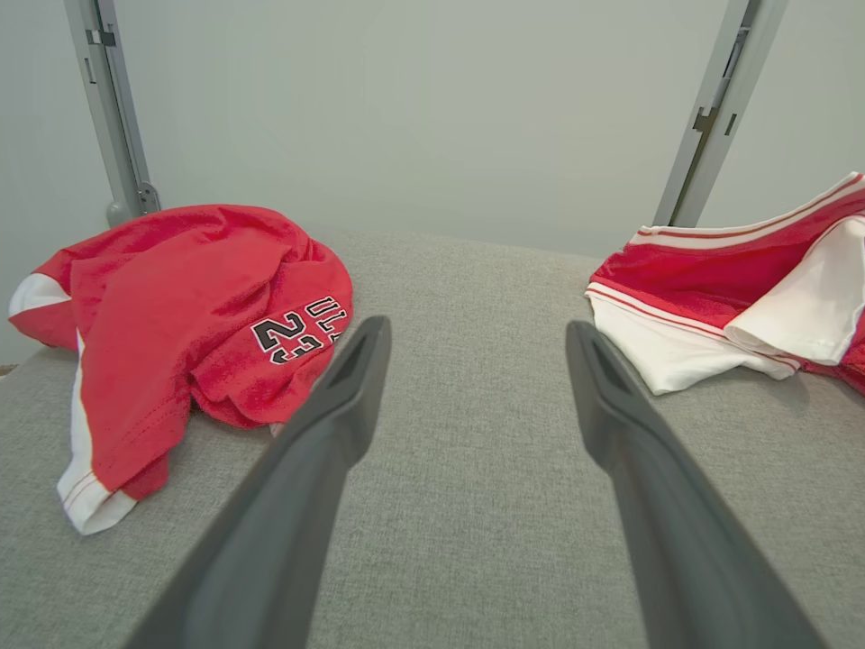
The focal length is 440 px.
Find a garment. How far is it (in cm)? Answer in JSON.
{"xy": [197, 300], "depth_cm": 24.8}
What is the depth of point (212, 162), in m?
0.794
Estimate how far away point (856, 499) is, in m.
0.229
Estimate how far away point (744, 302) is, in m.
0.355
